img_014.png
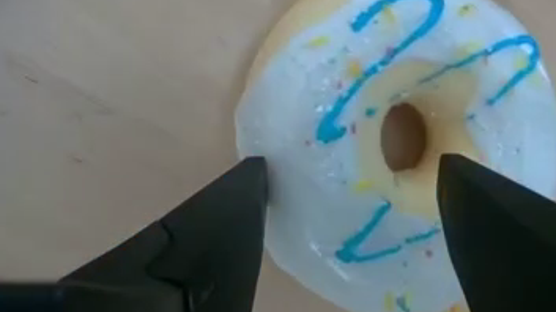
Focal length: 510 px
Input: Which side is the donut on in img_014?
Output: Right.
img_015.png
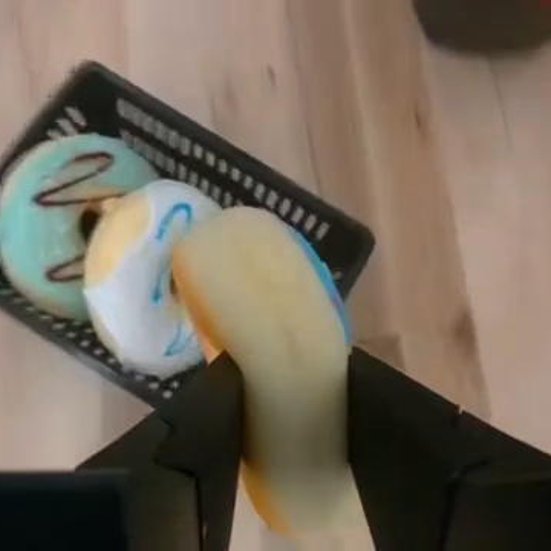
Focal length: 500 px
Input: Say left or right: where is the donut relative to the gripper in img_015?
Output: Left.
